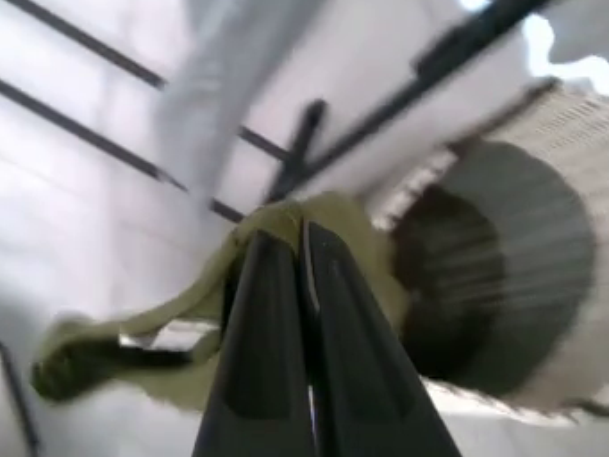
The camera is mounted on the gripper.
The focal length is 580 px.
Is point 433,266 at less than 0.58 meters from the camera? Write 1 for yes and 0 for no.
0

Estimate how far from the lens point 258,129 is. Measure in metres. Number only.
1.017

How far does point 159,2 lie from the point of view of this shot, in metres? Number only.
0.992

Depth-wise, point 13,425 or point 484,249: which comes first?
point 13,425

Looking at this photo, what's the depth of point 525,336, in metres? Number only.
0.850

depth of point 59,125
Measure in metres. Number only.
0.872

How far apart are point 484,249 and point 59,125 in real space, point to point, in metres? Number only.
0.717

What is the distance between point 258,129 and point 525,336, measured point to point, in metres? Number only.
0.540

